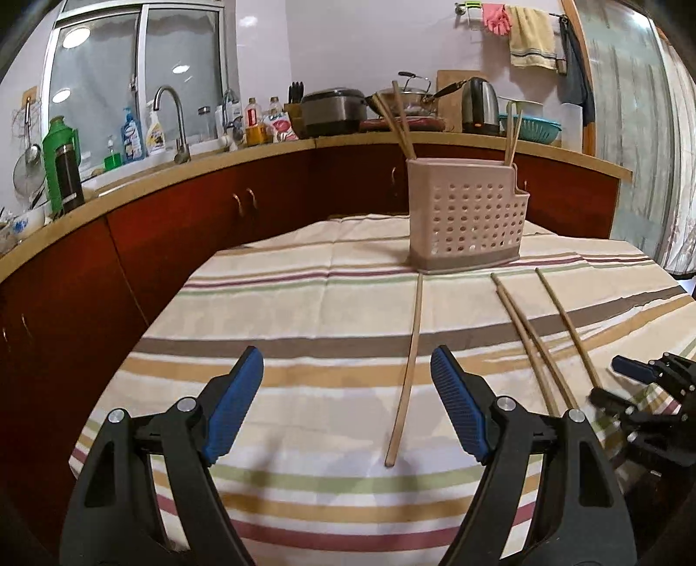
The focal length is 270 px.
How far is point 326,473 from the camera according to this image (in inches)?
5.65

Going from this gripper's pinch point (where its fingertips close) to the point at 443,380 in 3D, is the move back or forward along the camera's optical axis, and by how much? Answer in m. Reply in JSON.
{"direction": "back", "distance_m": 0.036}

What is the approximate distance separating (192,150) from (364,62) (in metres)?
1.04

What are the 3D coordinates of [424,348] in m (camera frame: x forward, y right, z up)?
(0.238, 0.071, -0.062)

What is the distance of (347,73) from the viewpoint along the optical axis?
3.988 ft

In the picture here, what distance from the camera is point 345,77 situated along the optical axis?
123.6 cm

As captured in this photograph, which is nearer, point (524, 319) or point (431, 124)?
point (524, 319)

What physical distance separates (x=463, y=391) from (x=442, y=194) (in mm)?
268

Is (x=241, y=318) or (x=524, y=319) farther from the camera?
(x=241, y=318)

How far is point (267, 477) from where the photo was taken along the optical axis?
5.51 inches

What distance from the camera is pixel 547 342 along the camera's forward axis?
0.707ft

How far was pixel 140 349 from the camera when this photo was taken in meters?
0.25

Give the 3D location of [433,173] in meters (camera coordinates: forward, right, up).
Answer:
(0.279, 0.097, 0.124)

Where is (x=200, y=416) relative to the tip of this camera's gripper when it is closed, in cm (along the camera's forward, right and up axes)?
(-6.3, -4.6, -0.8)

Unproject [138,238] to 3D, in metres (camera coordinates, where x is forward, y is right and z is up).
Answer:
(0.479, -0.490, 0.100)

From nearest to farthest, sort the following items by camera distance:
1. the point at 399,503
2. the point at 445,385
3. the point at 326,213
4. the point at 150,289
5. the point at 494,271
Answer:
the point at 445,385, the point at 399,503, the point at 494,271, the point at 150,289, the point at 326,213

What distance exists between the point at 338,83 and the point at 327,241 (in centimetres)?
136.6

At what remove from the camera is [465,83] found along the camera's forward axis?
676 millimetres

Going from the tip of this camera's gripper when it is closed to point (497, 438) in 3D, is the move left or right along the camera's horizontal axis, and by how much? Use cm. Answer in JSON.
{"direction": "right", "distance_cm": 4.2}

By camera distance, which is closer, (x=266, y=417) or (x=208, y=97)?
(x=266, y=417)

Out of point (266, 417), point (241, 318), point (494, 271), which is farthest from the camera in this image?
point (494, 271)

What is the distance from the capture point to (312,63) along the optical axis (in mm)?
1273

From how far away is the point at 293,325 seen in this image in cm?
28.2

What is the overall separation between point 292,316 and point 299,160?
776 mm

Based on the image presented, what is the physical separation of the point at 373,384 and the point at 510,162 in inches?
14.64

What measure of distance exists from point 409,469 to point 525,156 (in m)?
0.82

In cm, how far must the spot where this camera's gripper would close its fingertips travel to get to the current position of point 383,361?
11.0
